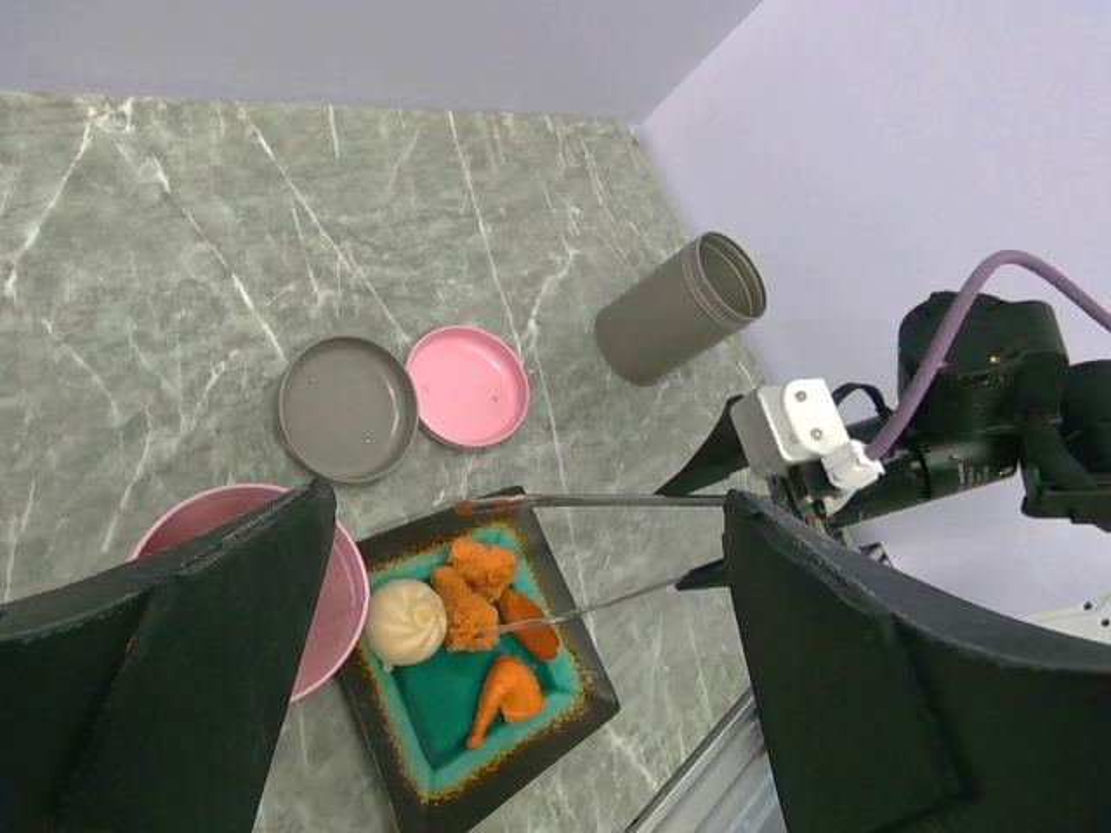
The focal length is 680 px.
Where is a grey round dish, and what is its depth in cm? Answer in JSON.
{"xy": [344, 391], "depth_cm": 52.9}
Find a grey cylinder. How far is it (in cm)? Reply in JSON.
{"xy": [703, 295], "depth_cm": 64.6}
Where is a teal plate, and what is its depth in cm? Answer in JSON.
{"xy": [414, 710], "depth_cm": 47.2}
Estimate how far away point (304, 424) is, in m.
0.507
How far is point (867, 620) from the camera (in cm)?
8.1
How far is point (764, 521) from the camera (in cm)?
12.2
